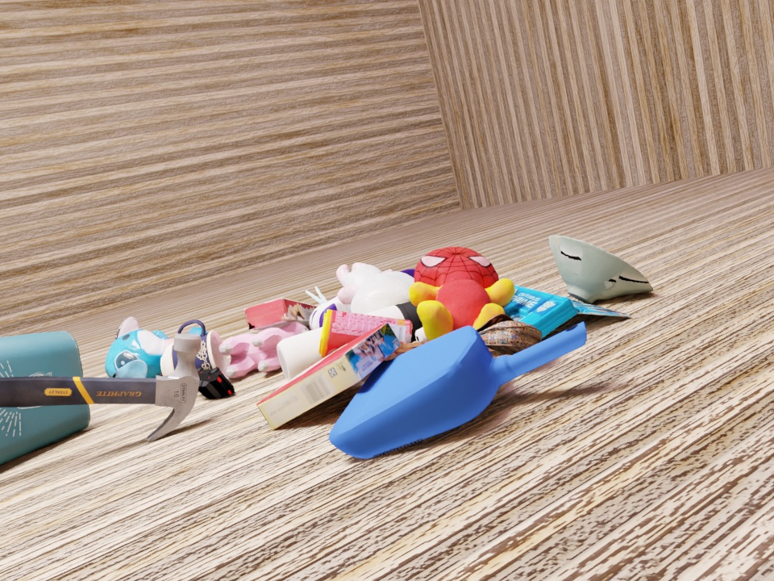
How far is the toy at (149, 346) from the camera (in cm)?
133.8
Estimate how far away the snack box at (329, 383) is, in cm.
91.8
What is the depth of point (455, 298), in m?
1.01
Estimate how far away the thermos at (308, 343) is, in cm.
108.6
